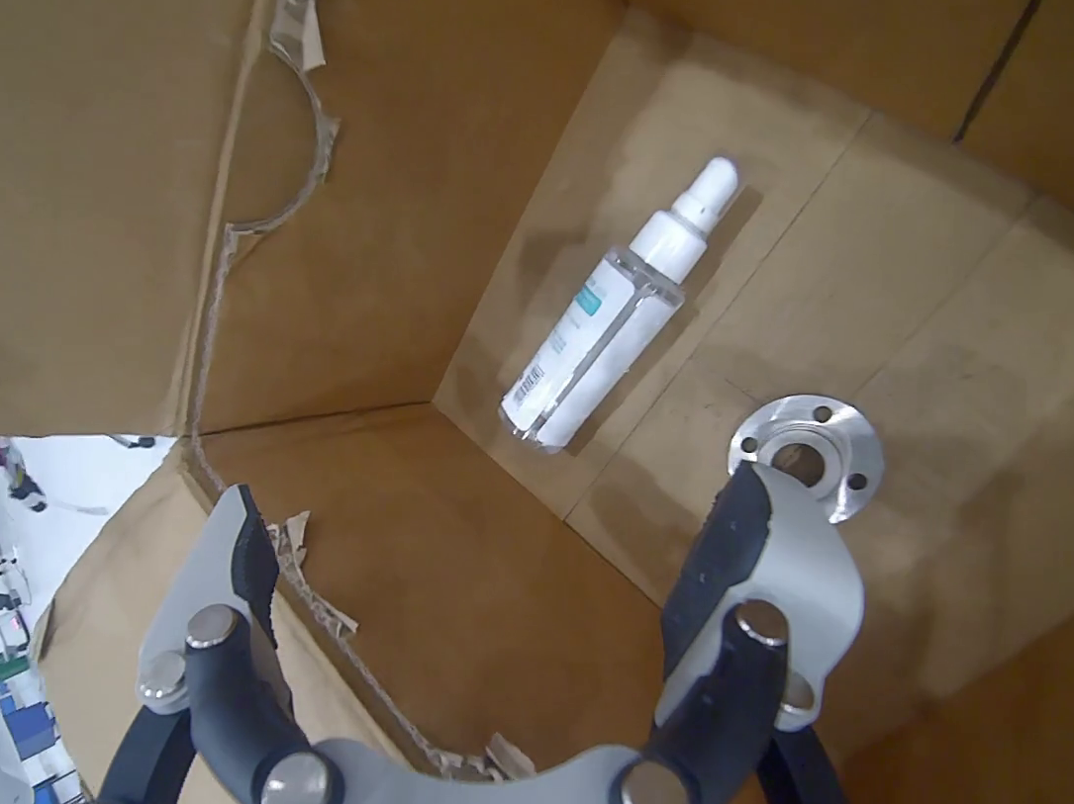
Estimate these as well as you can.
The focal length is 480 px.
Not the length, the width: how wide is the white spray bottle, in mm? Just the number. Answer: 36
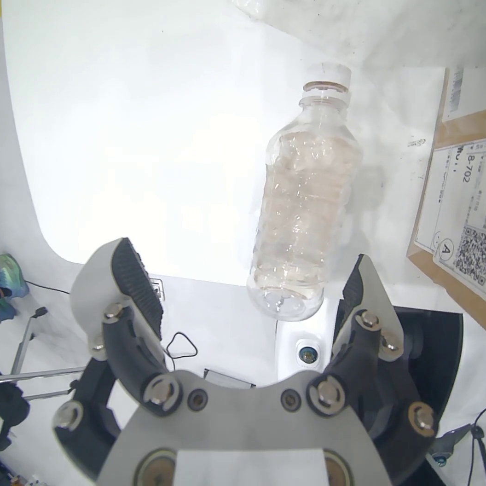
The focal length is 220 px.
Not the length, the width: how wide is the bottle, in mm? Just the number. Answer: 59
